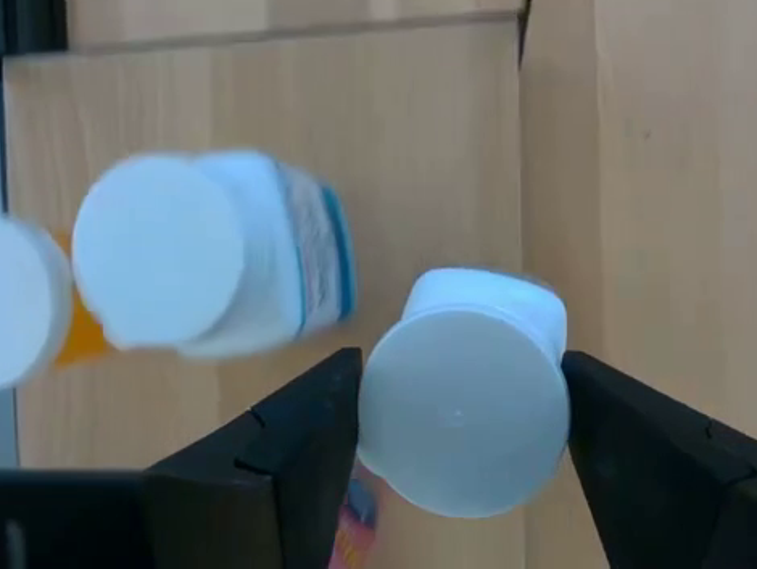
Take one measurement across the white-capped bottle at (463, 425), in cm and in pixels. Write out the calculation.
Real span ≈ 5.2 cm
Edges: (459, 517), (472, 269)
Apparent span = √((472 - 459)² + (517 - 269)²) = 248 px
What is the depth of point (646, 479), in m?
0.073
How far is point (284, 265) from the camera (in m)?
0.129
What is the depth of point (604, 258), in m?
0.217
